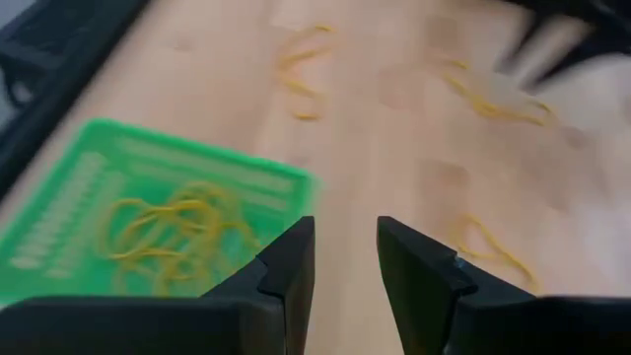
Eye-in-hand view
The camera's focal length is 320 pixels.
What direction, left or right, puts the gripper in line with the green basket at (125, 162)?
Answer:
I'm going with left.
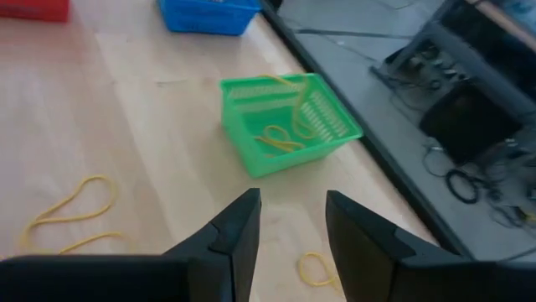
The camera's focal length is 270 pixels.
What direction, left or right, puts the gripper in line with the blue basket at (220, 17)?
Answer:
I'm going with left.
